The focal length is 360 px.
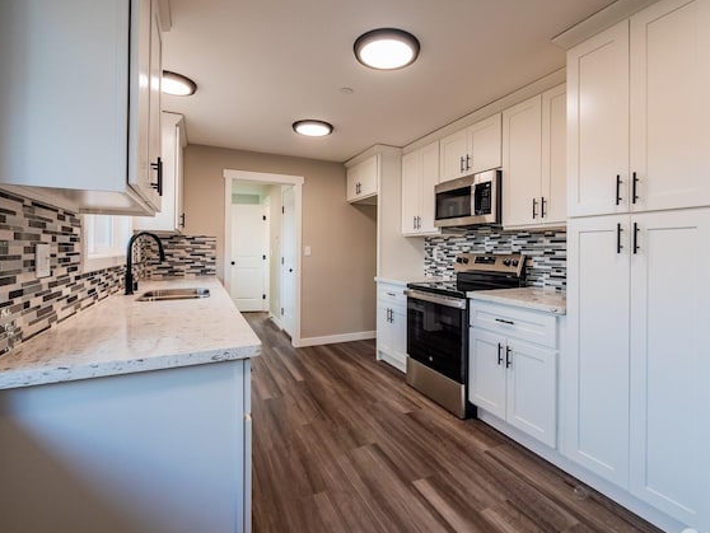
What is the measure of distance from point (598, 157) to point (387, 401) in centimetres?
214

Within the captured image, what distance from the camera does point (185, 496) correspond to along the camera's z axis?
1050mm

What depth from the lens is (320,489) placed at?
6.00ft

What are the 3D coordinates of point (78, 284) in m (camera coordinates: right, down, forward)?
(-1.20, 0.07, 1.66)

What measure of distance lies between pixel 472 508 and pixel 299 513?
78 centimetres

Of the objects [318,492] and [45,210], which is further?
[318,492]

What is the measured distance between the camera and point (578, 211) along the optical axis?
176 centimetres

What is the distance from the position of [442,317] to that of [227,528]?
76.0 inches

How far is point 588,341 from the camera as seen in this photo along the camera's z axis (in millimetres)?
1735

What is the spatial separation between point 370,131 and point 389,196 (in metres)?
0.72

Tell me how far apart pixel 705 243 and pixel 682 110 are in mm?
542

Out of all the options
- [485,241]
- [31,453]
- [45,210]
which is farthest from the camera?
[485,241]

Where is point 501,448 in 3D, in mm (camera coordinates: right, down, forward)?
(880, 1079, 2148)

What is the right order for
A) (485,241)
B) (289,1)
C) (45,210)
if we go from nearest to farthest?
(45,210)
(289,1)
(485,241)

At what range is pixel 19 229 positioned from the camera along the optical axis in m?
1.12

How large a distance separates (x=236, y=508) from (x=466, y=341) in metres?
1.79

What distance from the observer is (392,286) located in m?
3.56

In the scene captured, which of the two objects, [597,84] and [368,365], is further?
[368,365]

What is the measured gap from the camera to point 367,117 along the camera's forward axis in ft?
9.81

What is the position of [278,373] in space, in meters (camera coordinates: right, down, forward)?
(-0.71, 1.00, 3.50)

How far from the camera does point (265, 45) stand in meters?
1.98

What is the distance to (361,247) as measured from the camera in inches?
185

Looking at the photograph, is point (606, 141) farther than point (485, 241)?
No
